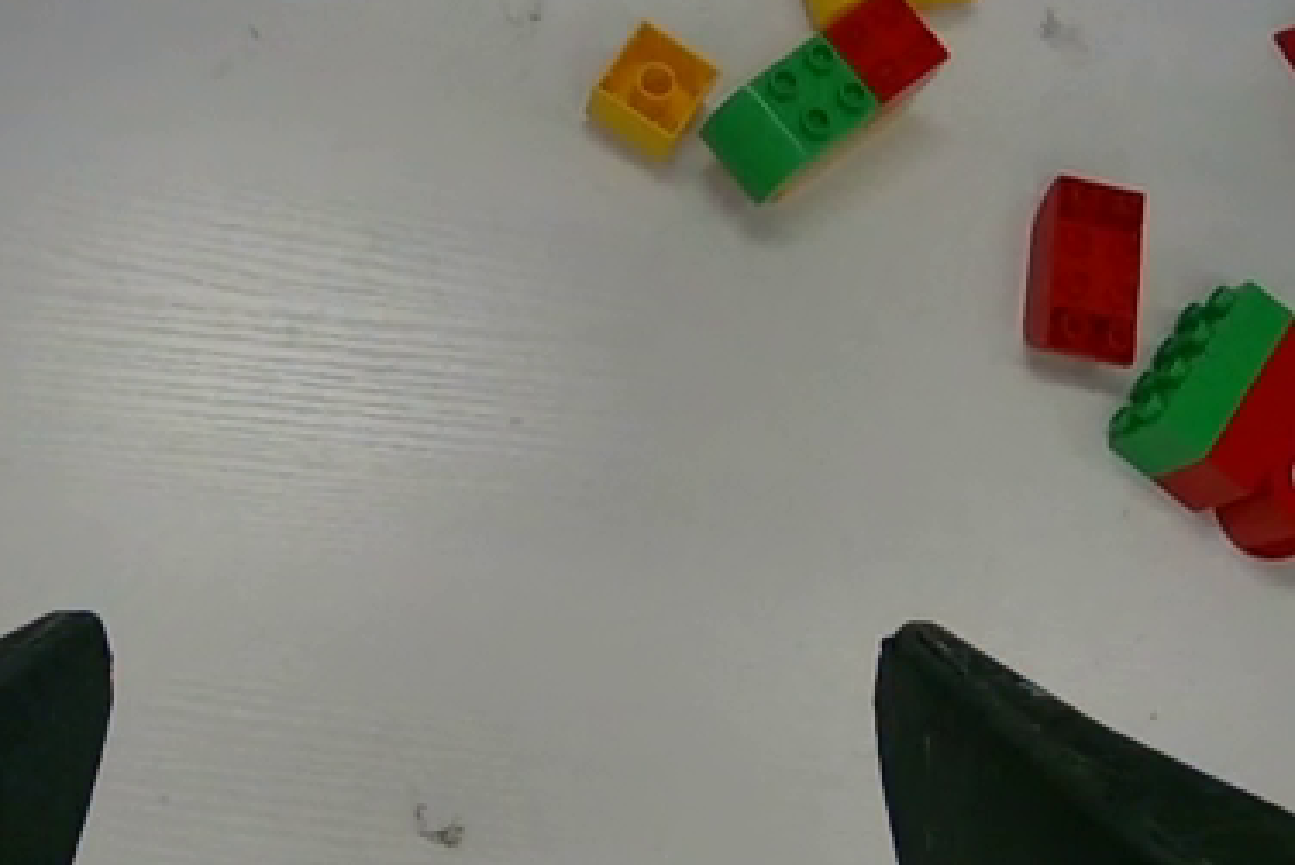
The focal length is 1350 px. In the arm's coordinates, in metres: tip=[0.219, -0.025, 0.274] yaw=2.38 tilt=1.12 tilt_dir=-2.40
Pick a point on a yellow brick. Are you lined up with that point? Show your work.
Yellow brick: pixel (649, 94)
Where the gripper would land if lowered vertically: (396, 747)
Gap right in the image ≈ 0.074 m
Gap up in the image ≈ 0.208 m
Image right, in the arm's axes = (cos(yaw), sin(yaw)) = (cos(2.38), sin(2.38)) = (-0.724, 0.690)
Image up, in the arm's axes = (-sin(yaw), cos(yaw)) = (-0.690, -0.724)
Move = gap right * image right + gap up * image up = 0.074 * (-0.724, 0.690) + 0.208 * (-0.690, -0.724) = (-0.197, -0.100) m
Target = tip + move = (0.219, -0.025) + (-0.197, -0.100) = (0.022, -0.125) m
Length of the move = sqrt((-0.197)^2 + (-0.100)^2) = 0.221 m
Lined up (within 0.02 m)? 0.221 >= 0.02, so no
